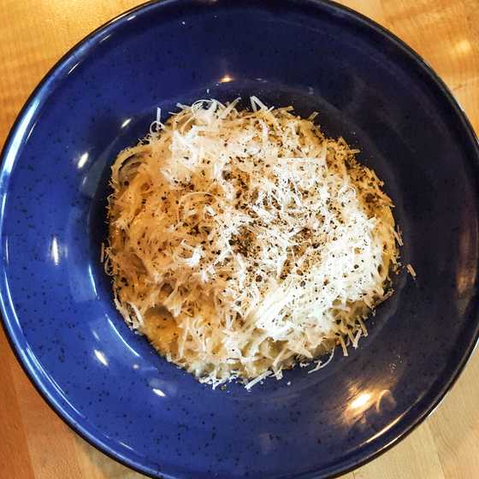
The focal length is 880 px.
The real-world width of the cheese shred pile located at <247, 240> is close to 14.0 centimeters.
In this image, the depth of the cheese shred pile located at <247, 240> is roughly 41.0 centimeters.
